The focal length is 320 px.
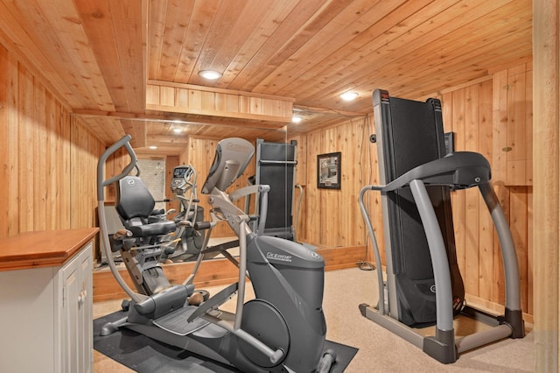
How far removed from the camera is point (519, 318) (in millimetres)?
2490

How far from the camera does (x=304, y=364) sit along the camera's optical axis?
1.79 metres

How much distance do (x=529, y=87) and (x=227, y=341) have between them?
10.3 feet

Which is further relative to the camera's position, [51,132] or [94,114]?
[94,114]

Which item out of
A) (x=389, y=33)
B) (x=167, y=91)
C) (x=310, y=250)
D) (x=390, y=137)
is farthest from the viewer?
(x=167, y=91)

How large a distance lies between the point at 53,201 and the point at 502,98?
396cm

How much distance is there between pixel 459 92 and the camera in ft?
11.3

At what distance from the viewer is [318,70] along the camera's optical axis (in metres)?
3.07

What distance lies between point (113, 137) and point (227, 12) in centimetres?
324

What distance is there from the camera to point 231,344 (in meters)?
2.05

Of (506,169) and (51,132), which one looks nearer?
(51,132)

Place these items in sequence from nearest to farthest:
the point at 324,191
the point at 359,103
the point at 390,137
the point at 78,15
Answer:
the point at 78,15, the point at 390,137, the point at 359,103, the point at 324,191

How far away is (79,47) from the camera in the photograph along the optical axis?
5.56ft

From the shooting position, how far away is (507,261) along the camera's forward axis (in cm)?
253

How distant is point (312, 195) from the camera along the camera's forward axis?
5660mm

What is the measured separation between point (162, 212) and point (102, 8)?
7.89ft

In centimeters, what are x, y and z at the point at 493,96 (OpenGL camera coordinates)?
(202, 85, -303)

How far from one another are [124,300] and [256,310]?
166 cm

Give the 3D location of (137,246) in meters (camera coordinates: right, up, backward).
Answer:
(-1.19, -0.50, -2.66)

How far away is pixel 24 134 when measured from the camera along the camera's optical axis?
1904 mm

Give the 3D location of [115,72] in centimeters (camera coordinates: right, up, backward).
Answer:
(-107, 74, -208)

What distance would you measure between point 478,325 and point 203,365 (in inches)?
89.5

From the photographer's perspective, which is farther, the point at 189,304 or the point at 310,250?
the point at 189,304
